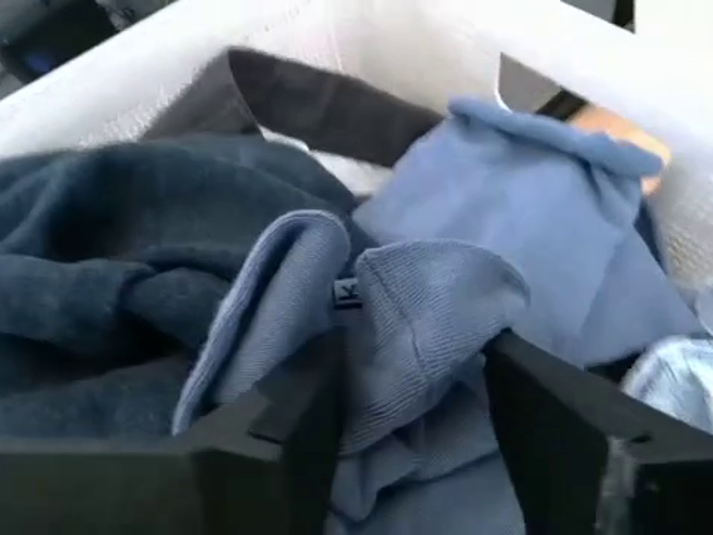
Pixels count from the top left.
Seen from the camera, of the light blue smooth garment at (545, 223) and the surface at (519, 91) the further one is the surface at (519, 91).
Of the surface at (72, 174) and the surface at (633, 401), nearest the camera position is the surface at (633, 401).
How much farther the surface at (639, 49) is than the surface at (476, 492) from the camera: 45 mm.
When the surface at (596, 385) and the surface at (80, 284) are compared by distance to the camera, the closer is the surface at (596, 385).
